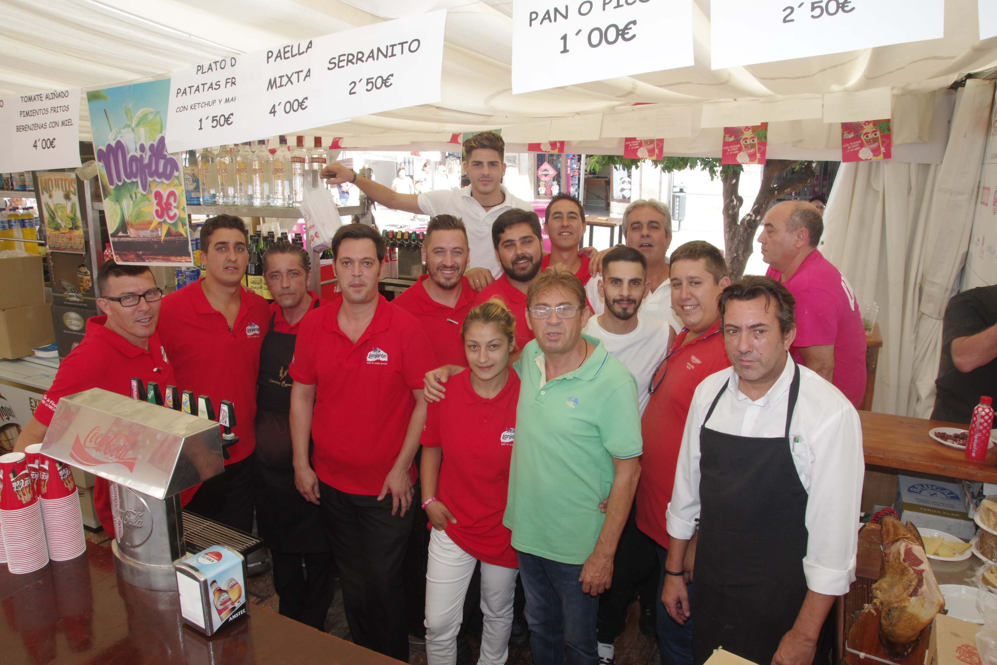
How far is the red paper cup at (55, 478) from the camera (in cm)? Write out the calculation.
Edge pixels: (48, 456), (48, 499)
True size ≈ 12.6 cm
Size in the image = 499 − 456 = 43 px
Focal length ≈ 600 px
Distance = focal length × true size / size in the image = 600 × 12.6 / 43 = 175.8 cm
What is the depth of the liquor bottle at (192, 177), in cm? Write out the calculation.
Edge pixels: (189, 150), (193, 204)
True size ≈ 31.5 cm
Size in the image = √((193 − 189)² + (204 − 150)²) = 54 px
Distance = focal length × true size / size in the image = 600 × 31.5 / 54 = 350.0 cm
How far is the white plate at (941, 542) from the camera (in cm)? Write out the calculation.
Edge pixels: (919, 532), (971, 545)
True size ≈ 21.3 cm
Size in the image = √((971 − 919)² + (545 − 532)²) = 54 px
Distance = focal length × true size / size in the image = 600 × 21.3 / 54 = 236.7 cm
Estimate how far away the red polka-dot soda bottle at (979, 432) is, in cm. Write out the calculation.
Edge pixels: (987, 396), (973, 460)
True size ≈ 24.9 cm
Size in the image = √((987 − 973)² + (460 − 396)²) = 66 px
Distance = focal length × true size / size in the image = 600 × 24.9 / 66 = 226.4 cm
